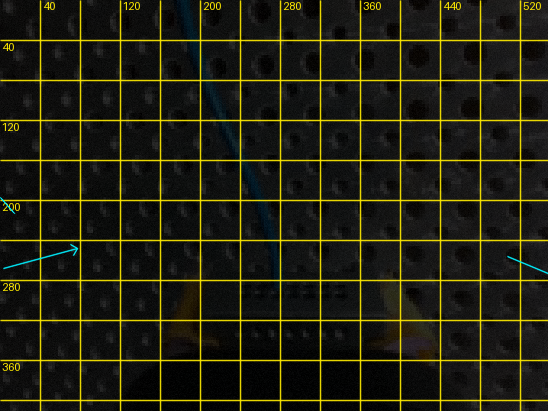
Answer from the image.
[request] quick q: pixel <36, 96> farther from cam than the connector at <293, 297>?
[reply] yep
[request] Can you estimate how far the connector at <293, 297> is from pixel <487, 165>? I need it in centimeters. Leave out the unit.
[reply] 12.6
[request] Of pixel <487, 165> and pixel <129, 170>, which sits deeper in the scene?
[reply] pixel <129, 170>
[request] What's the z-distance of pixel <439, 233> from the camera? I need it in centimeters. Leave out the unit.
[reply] 21.6
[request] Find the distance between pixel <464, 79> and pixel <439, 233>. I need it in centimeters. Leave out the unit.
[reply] 6.3
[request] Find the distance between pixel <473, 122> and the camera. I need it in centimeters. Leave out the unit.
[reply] 19.9
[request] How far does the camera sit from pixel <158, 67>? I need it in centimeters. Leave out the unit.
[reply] 22.1
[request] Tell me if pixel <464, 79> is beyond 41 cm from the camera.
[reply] nope
